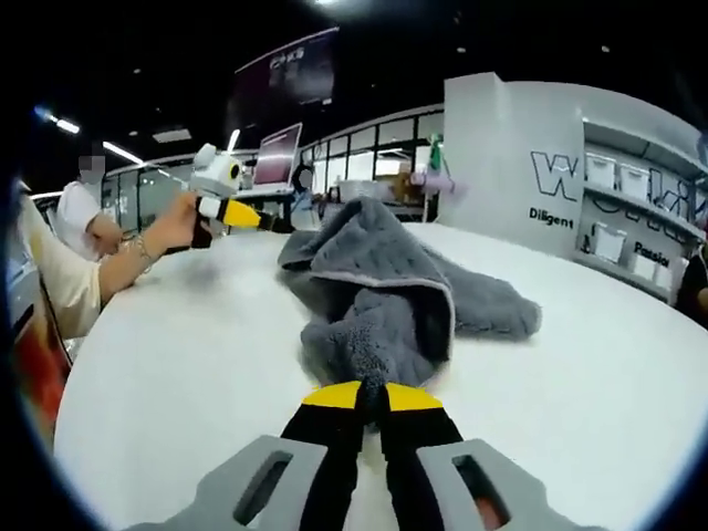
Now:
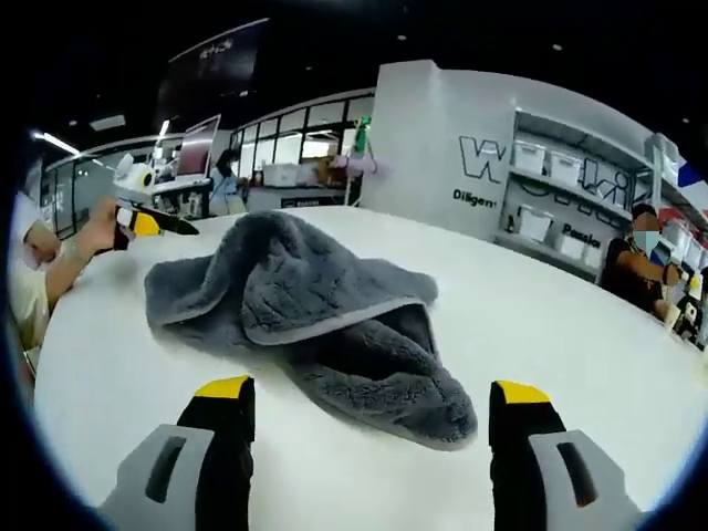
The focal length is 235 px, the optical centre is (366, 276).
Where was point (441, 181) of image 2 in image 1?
[517, 200]
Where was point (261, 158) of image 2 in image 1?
[336, 175]
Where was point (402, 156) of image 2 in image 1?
[477, 174]
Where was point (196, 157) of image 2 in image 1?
[276, 166]
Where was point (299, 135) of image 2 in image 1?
[370, 153]
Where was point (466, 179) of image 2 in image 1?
[541, 197]
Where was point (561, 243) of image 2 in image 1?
[634, 263]
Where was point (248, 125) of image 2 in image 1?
[318, 143]
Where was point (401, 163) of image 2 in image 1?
[476, 180]
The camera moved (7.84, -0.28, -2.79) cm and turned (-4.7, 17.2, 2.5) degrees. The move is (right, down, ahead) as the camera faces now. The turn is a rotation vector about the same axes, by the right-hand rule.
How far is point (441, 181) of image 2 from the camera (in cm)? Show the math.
Match in image 1: (517, 200)
Lens distortion: too large to triangulate
Estimated depth ≈ 239.4 cm
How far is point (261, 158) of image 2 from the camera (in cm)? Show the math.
Match in image 1: (336, 175)
Lens distortion: too large to triangulate
Estimated depth ≈ 467.1 cm
